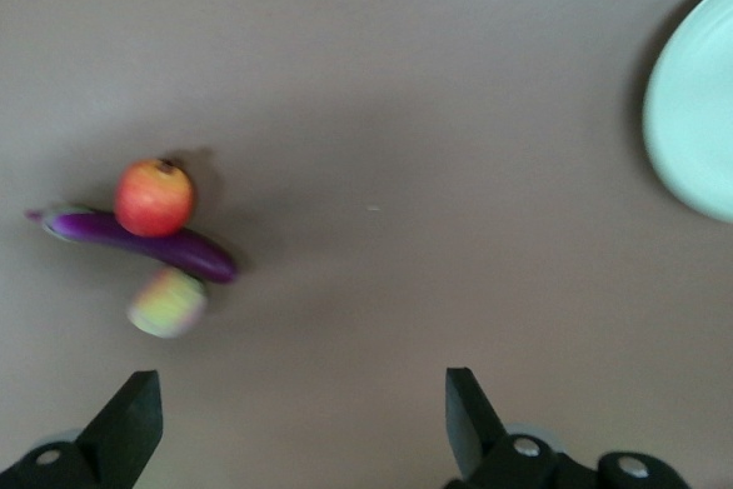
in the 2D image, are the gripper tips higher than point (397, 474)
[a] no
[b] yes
b
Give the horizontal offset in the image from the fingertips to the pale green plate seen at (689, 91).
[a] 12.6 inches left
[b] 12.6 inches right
b
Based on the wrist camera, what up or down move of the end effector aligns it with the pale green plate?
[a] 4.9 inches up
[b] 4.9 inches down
a
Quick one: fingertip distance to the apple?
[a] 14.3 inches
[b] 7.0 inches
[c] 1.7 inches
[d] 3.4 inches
a
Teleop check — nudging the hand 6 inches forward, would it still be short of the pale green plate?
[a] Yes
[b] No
a
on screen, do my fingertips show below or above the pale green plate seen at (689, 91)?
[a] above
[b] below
b
